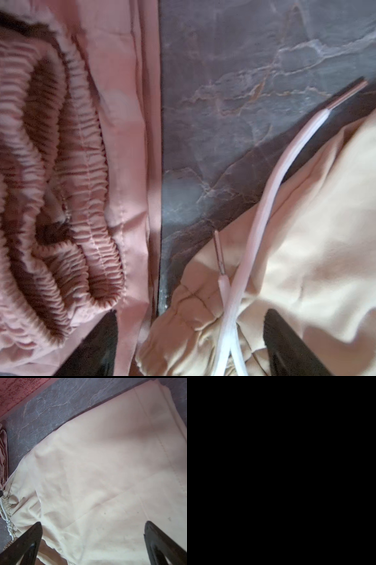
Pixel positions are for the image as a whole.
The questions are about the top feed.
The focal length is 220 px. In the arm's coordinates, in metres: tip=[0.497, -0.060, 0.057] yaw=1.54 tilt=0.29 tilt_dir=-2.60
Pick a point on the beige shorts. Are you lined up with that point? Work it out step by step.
Beige shorts: pixel (373, 223)
Going straight down, the gripper lands at: (197, 280)
Gap right in the image ≈ 0.088 m
Gap up in the image ≈ 0.033 m
Image right, in the arm's axes = (cos(yaw), sin(yaw)) = (cos(1.54), sin(1.54)) = (0.031, 1.000)
Image up, in the arm's axes = (-sin(yaw), cos(yaw)) = (-1.000, 0.031)
Move = gap right × image right + gap up × image up = 0.088 × (0.031, 1.000) + 0.033 × (-1.000, 0.031) = (-0.030, 0.089) m
Target = tip + move = (0.497, -0.060) + (-0.030, 0.089) = (0.467, 0.029) m
Distance to move = √((-0.030)² + 0.089²) = 0.094 m
Lined up (within 0.02 m)? 0.094 ≥ 0.02, so no
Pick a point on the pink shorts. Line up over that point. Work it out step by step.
Pink shorts: pixel (14, 188)
Going straight down, the gripper lands at: (197, 280)
Gap right in the image ≈ -0.076 m
Gap up in the image ≈ 0.052 m
Image right, in the arm's axes = (cos(yaw), sin(yaw)) = (cos(1.54), sin(1.54)) = (0.031, 1.000)
Image up, in the arm's axes = (-sin(yaw), cos(yaw)) = (-1.000, 0.031)
Move = gap right × image right + gap up × image up = -0.076 × (0.031, 1.000) + 0.052 × (-1.000, 0.031) = (-0.054, -0.074) m
Target = tip + move = (0.497, -0.060) + (-0.054, -0.074) = (0.443, -0.134) m
Distance to move = √((-0.054)² + (-0.074)²) = 0.092 m
Lined up before the move (within 0.02 m)? 0.092 ≥ 0.02, so no
